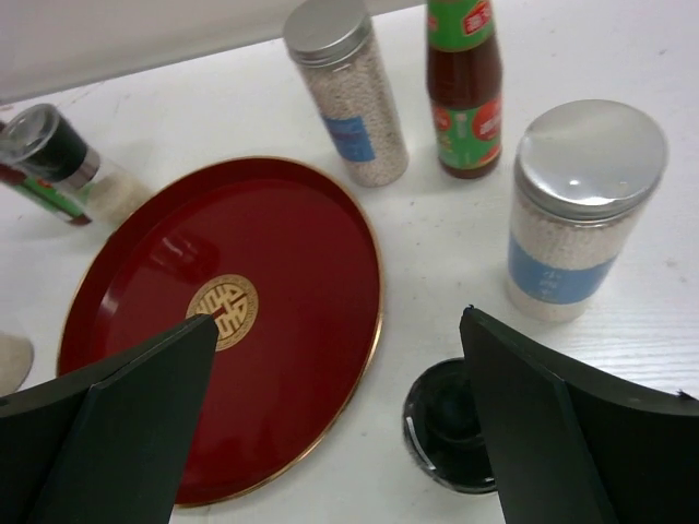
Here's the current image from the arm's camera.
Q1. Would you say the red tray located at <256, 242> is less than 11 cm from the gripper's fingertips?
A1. no

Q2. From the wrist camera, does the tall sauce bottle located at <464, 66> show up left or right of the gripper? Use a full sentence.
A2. With respect to the fingers, the tall sauce bottle located at <464, 66> is located on the right.

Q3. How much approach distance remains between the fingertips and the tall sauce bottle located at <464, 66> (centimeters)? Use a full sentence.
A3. Along where the gripper points, the separation between its tips and the tall sauce bottle located at <464, 66> is 18.7 cm.

